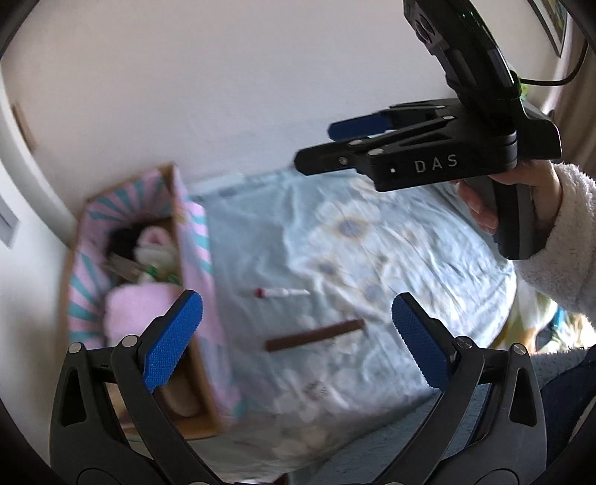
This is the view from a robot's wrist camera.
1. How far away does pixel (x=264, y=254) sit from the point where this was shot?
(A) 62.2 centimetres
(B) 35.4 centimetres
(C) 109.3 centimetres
B
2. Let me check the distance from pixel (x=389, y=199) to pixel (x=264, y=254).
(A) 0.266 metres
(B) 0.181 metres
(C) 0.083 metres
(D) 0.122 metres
A
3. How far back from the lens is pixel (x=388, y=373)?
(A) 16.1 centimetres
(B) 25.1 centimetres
B
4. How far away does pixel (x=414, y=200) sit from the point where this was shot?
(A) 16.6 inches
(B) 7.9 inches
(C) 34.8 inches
A
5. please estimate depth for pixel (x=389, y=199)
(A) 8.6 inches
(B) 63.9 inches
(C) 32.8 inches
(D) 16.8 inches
D
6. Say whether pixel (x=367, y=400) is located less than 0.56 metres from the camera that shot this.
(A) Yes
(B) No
A
